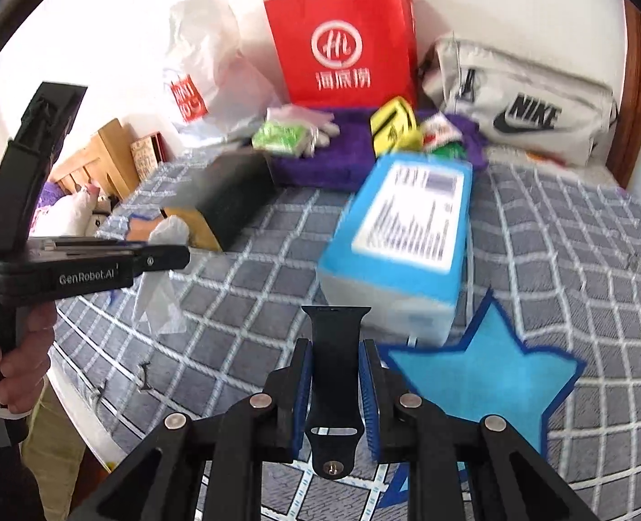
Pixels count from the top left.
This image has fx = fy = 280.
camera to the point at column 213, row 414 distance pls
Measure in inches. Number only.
6.8
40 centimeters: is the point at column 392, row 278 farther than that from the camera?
nope
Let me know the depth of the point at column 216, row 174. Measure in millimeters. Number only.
284
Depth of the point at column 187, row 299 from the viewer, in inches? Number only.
9.8
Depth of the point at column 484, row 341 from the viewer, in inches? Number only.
6.6
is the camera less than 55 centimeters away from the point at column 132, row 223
yep
